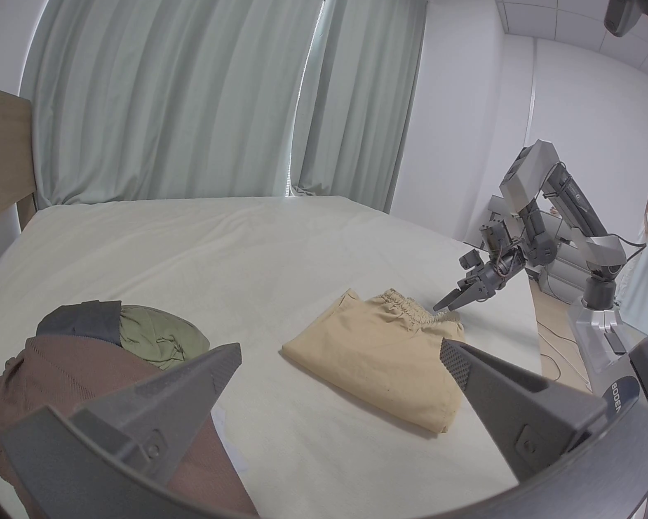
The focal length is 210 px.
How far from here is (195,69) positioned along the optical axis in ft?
2.308

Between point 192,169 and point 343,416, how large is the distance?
122.7 centimetres

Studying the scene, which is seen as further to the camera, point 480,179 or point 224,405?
point 480,179

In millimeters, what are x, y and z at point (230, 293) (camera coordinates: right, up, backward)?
(-186, -70, -409)

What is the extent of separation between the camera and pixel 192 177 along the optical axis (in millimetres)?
995

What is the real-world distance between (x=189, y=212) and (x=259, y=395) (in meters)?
0.814

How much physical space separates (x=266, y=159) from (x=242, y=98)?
392mm

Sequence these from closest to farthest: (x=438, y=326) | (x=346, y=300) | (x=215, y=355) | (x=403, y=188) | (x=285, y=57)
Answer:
1. (x=215, y=355)
2. (x=438, y=326)
3. (x=346, y=300)
4. (x=285, y=57)
5. (x=403, y=188)

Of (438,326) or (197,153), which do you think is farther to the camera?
(197,153)

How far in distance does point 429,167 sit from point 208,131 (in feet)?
6.551

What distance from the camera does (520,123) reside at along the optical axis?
1.562 m

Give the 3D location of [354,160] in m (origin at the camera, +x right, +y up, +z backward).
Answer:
(0.257, 0.856, -1.719)

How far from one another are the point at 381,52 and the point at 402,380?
2.191 metres

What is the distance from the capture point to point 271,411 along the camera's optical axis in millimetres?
231

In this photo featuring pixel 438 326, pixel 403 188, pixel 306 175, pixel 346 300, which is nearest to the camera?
pixel 438 326

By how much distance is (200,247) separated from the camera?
0.547 meters

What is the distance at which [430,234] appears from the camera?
44.22 inches

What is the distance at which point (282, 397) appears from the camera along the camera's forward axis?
250mm

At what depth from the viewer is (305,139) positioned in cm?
131.9

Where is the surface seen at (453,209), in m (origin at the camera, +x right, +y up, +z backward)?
(1.305, 0.489, -1.903)

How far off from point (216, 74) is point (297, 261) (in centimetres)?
105.6

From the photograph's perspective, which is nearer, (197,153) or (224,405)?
(224,405)

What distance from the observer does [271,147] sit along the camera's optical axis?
1206 mm
